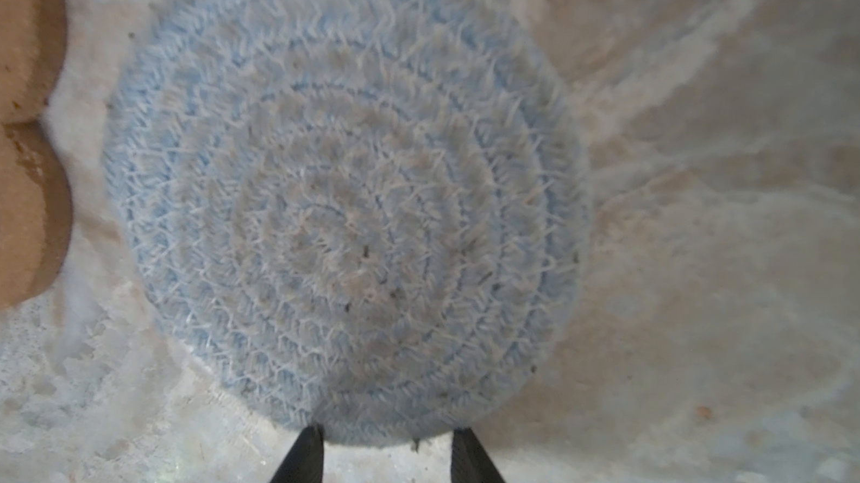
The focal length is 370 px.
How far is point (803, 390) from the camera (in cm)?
7.8
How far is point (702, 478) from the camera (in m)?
0.087
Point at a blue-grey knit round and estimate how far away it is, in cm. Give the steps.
Location: (345, 158)
Edge pixels: (164, 10), (538, 362)
Size in the image = sqrt((538 - 164)**2 + (362 - 10)**2) = 514 px
Real size ~ 11.5 cm
Distance from the camera = focal length * real size / size in the image = 370 * 11.5 / 514 = 8.3 cm
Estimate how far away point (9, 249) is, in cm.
9.9
